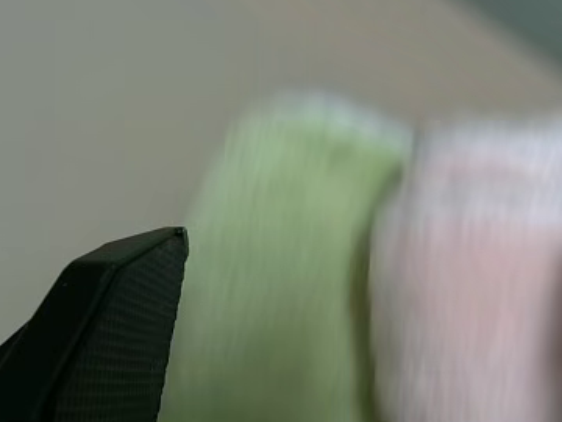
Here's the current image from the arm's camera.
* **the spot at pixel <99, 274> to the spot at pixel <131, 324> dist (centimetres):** 0.8
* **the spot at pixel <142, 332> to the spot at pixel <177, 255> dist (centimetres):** 2.0
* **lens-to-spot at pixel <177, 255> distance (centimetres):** 10.3
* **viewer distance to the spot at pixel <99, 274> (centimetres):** 7.8
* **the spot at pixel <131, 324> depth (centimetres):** 8.1
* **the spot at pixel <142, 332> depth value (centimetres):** 8.5
